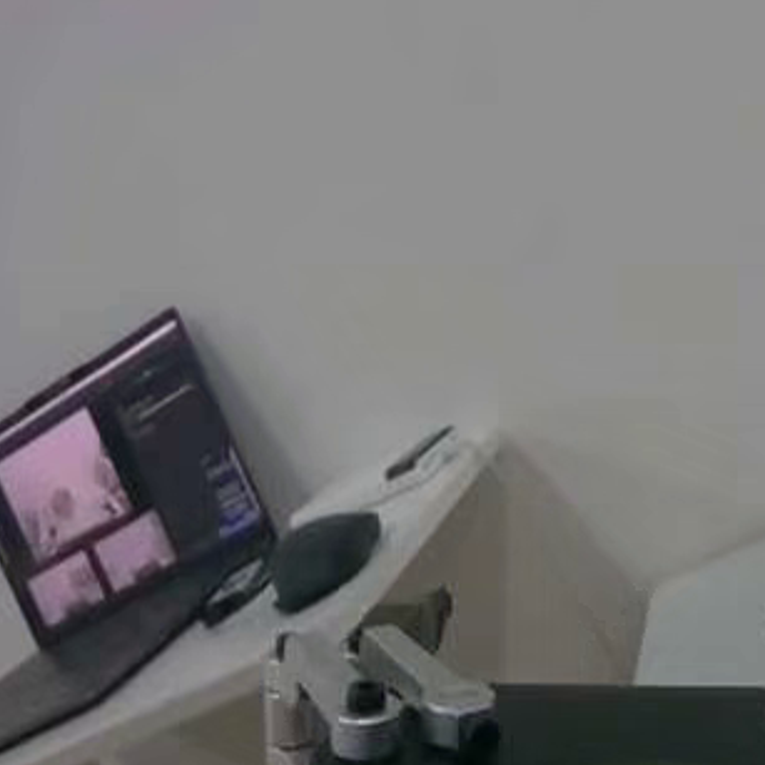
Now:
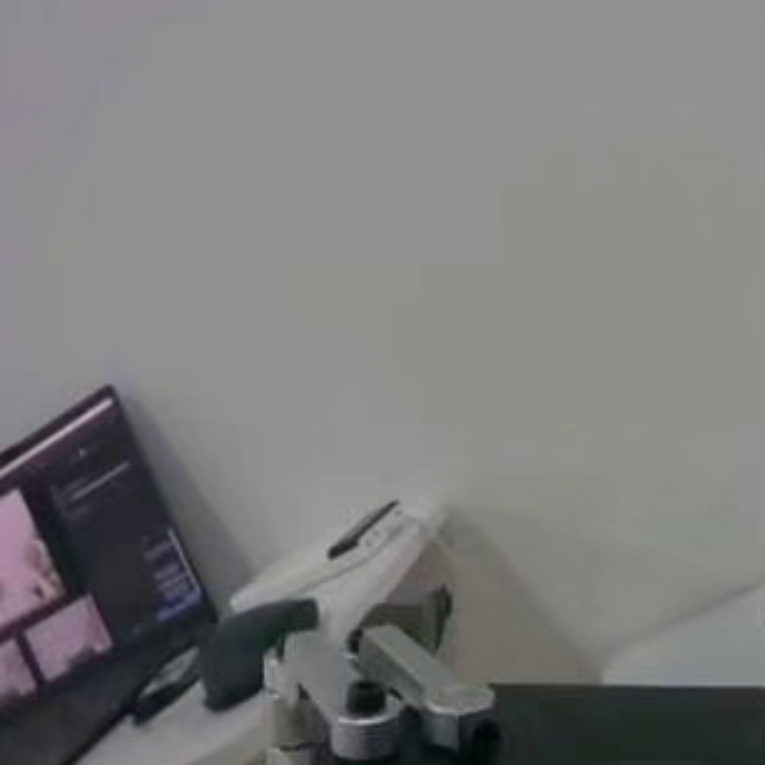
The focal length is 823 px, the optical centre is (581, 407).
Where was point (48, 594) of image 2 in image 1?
[116, 509]
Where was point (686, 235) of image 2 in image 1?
[748, 163]
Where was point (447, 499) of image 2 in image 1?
[501, 423]
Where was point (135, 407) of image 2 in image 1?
[197, 330]
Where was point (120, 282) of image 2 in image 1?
[184, 206]
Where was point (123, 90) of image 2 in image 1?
[187, 11]
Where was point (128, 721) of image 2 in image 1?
[199, 624]
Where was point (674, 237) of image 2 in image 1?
[736, 166]
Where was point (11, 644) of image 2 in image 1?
[81, 555]
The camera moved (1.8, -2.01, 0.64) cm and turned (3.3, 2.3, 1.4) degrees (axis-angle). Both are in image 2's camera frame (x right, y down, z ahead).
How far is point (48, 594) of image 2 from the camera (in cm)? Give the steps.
Match in image 1: (116, 509)
Lens distortion: small
Corrected for the turn = (116, 509) rotated by (-3.3, -2.3, -1.4) degrees = (70, 573)
Disparity in x = 70 - 48 = 22 px
Pixels from centre = 70 - 581 = -511 px
Depth = (focal length · move right - pixels from centre · move ahead) / disparity = (823 · 1.8 - (-511) · 0.64) / 22 = (1481.4 - (-327.04)) / 22 = 1808.44 / 22 = 82.2 cm
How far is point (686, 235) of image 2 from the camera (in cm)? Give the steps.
Match in image 1: (748, 163)
Lens distortion: small
Corrected for the turn = (748, 163) rotated by (-3.3, -2.3, -1.4) degrees = (706, 212)
Disparity in y = 212 - 235 = -23 px
Pixels from centre = 212 - 407 = -195 px
Depth = (focal length · move down - pixels from centre · move ahead) / disparity = (823 · (-2.01) - (-195) · 0.64) / (-23) = (-1654.23 - (-124.8)) / (-23) = -1529.43 / (-23) = 66.5 cm
